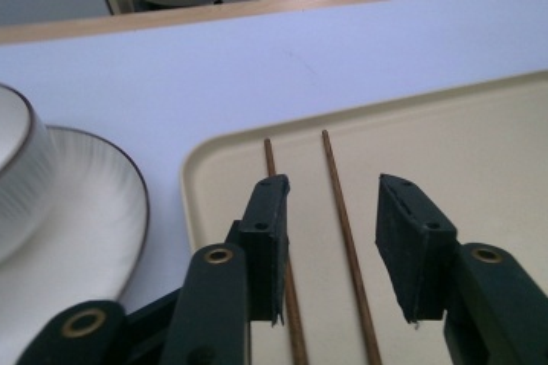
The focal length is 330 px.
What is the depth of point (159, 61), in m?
0.325
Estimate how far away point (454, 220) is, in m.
0.214
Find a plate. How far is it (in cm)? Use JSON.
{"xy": [69, 269], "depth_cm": 18.0}
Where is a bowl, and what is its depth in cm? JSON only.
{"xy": [14, 118], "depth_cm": 17.7}
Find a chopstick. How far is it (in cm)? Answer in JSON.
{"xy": [351, 255], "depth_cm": 19.4}
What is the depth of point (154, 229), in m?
0.204
